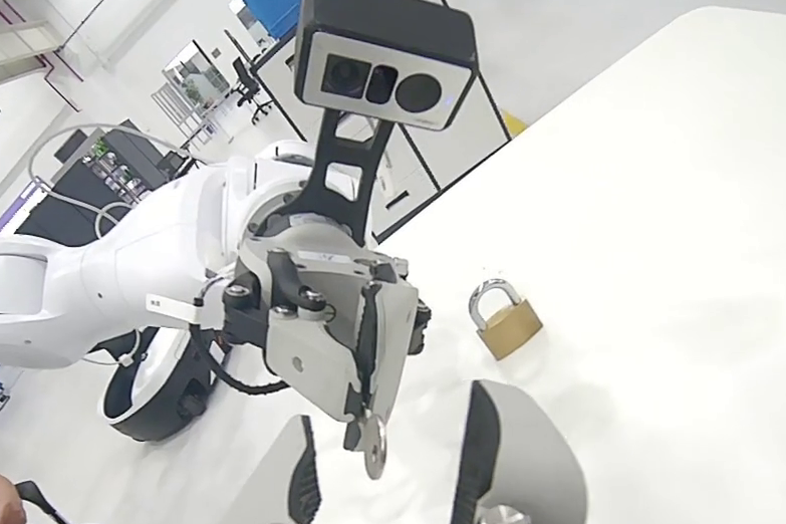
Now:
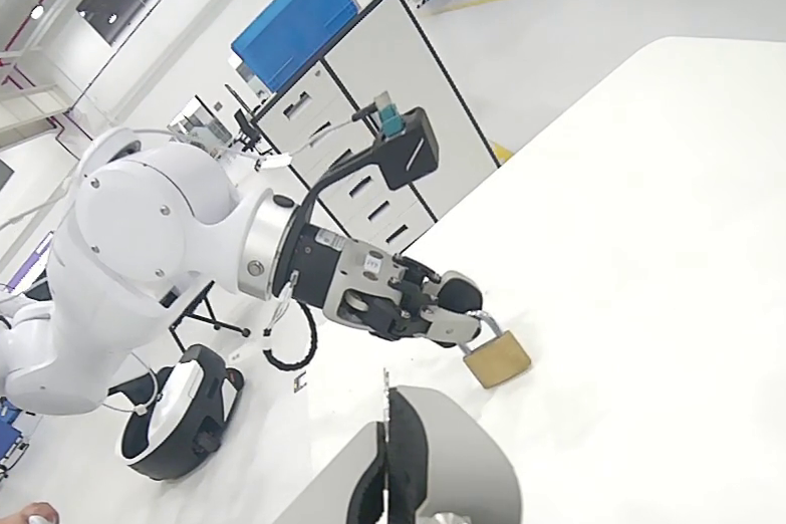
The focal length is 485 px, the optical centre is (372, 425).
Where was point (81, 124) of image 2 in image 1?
[72, 65]
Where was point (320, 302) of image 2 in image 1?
moved
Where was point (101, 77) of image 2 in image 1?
[95, 16]
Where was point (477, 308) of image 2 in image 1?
moved
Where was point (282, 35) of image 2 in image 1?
out of view
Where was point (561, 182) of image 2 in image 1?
[588, 155]
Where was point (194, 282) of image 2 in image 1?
moved
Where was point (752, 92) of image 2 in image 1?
out of view
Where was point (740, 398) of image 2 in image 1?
[785, 413]
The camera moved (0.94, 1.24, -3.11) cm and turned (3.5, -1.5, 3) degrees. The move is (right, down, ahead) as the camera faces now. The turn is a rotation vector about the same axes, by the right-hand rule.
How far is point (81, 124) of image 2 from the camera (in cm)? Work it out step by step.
Match in image 1: (72, 65)
Lens distortion: too large to triangulate
Depth ≈ 510.9 cm
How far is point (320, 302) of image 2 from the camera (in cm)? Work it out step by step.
Match in image 1: it moved, so can't triangulate
Depth ≈ 33.7 cm
